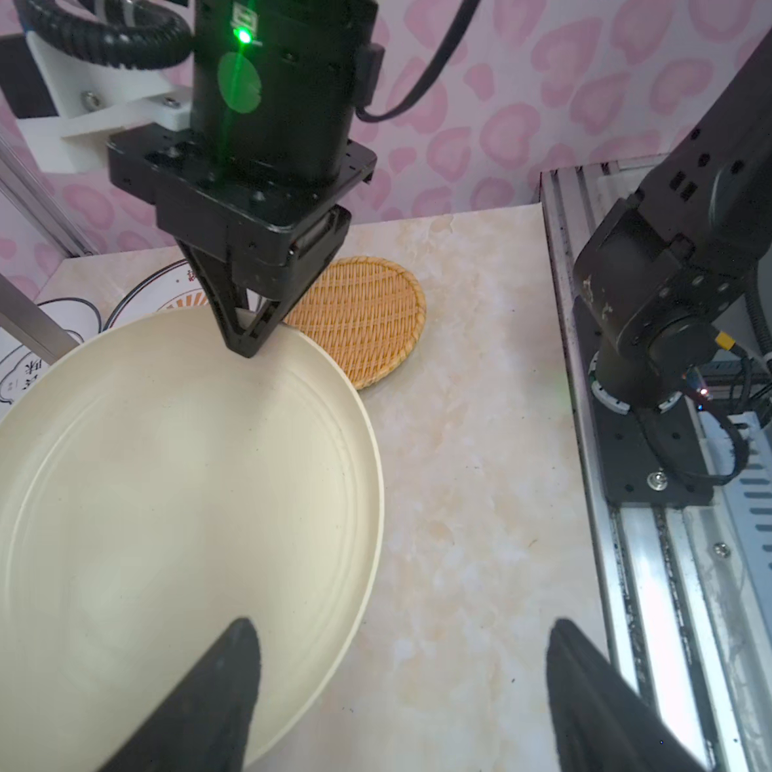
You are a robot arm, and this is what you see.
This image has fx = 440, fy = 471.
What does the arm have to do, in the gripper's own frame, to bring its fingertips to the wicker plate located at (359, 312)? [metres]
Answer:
It's 0.035 m left, 0.053 m down and 0.401 m forward in the gripper's frame.
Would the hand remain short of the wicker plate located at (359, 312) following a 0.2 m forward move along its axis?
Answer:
Yes
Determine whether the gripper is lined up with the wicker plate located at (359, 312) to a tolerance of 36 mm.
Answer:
No
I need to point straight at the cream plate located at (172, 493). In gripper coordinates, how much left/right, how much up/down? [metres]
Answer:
The in-plane displacement from the gripper axis to the cream plate located at (172, 493) amounts to 0.110 m left and 0.052 m down.
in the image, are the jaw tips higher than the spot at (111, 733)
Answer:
Yes.
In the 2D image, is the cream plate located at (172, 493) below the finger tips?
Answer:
No.
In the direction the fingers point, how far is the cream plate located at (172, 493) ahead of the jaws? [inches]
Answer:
Looks like 4.5 in.
